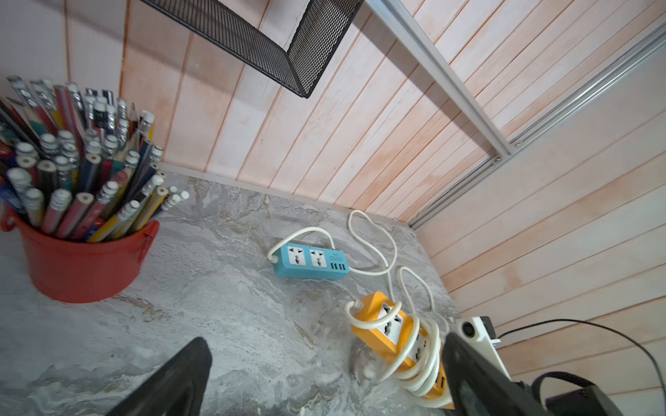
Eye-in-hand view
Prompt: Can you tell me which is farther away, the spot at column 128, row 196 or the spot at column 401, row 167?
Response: the spot at column 401, row 167

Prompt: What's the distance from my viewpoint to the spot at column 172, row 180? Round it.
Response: 39 cm

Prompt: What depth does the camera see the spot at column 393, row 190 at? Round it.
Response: 73 cm

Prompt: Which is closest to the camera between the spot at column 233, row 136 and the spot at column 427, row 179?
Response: the spot at column 233, row 136

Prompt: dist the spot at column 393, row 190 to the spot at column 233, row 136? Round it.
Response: 49 cm

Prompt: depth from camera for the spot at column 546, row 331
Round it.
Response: 62 cm

